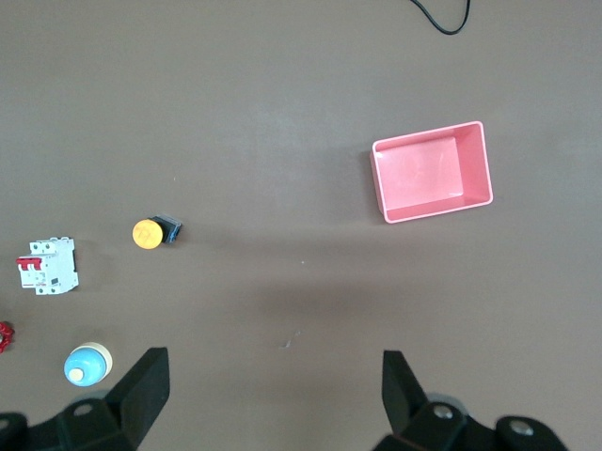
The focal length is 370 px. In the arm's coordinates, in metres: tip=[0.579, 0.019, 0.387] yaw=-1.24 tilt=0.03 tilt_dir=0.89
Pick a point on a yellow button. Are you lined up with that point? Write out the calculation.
Yellow button: at (147, 234)
Spot straight below the gripper: (298, 243)
Gap right in the image ≈ -0.196 m
Gap up in the image ≈ 0.025 m
Image right, in the arm's axes = (cos(yaw), sin(yaw)) = (cos(-1.24), sin(-1.24)) = (0.325, -0.946)
Image up, in the arm's axes = (-sin(yaw), cos(yaw)) = (0.946, 0.325)
Move = gap right × image right + gap up × image up = -0.196 × (0.325, -0.946) + 0.025 × (0.946, 0.325) = (-0.040, 0.194) m
New position = tip + move = (0.579, 0.019) + (-0.040, 0.194) = (0.539, 0.213) m
Distance to move = √((-0.040)² + 0.194²) = 0.198 m
Lined up (within 0.02 m)? 0.198 ≥ 0.02, so no
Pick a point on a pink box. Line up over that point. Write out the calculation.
Pink box: at (431, 173)
Spot straight below the gripper: (298, 243)
Gap right in the image ≈ 0.199 m
Gap up in the image ≈ 0.103 m
Image right, in the arm's axes = (cos(yaw), sin(yaw)) = (cos(-1.24), sin(-1.24)) = (0.325, -0.946)
Image up, in the arm's axes = (-sin(yaw), cos(yaw)) = (0.946, 0.325)
Move = gap right × image right + gap up × image up = 0.199 × (0.325, -0.946) + 0.103 × (0.946, 0.325) = (0.162, -0.155) m
New position = tip + move = (0.579, 0.019) + (0.162, -0.155) = (0.741, -0.136) m
Distance to move = √(0.162² + (-0.155)²) = 0.224 m
Lined up already (within 0.02 m)? 0.224 ≥ 0.02, so no
